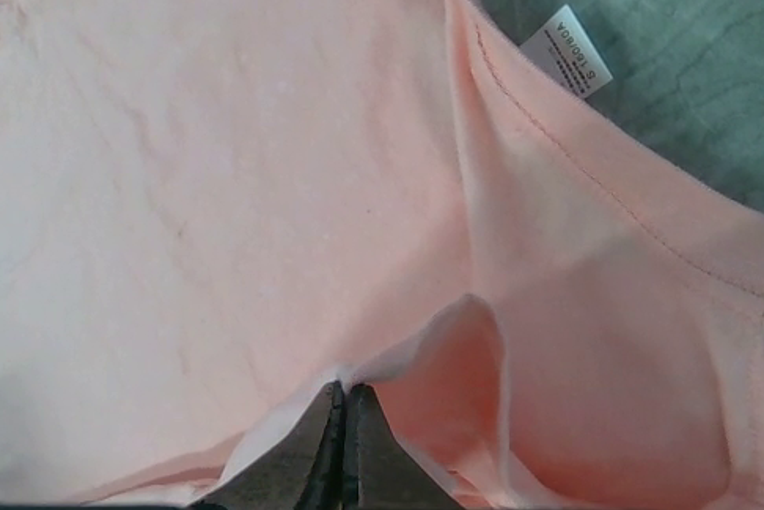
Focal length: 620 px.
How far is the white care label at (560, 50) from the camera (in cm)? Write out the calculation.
True span ≈ 2.4 cm
Edge pixels: (544, 25), (589, 93)
Apparent span = sqrt((589 - 544)^2 + (93 - 25)^2) = 82 px
Distance from the camera = focal length * true span / apparent span = 620 * 2.4 / 82 = 18.1 cm
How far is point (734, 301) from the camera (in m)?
0.168
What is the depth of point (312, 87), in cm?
23.5
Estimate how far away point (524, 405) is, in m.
0.224
